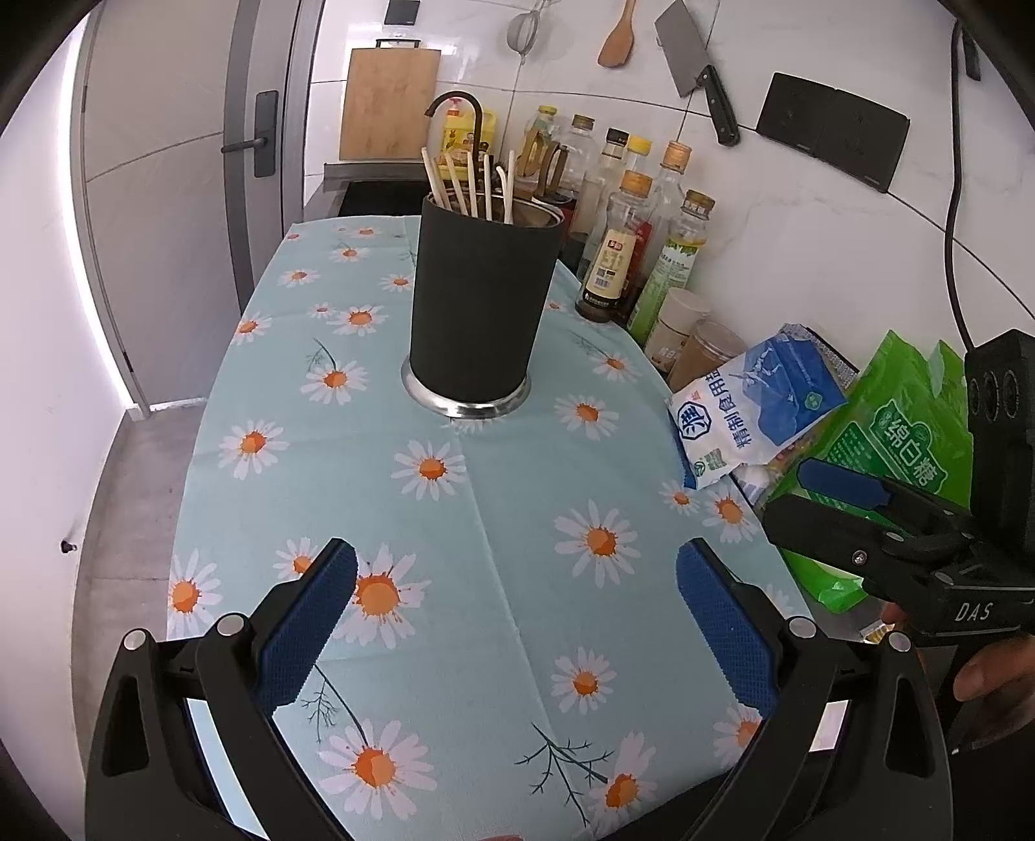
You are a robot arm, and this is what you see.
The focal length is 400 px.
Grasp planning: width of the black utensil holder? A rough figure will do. approx. 4 in
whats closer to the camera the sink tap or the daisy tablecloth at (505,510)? the daisy tablecloth
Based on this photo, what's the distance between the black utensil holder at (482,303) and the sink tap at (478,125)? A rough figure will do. approx. 36 in
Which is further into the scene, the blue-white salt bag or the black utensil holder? the blue-white salt bag
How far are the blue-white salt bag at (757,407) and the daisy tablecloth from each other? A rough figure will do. approx. 10 in
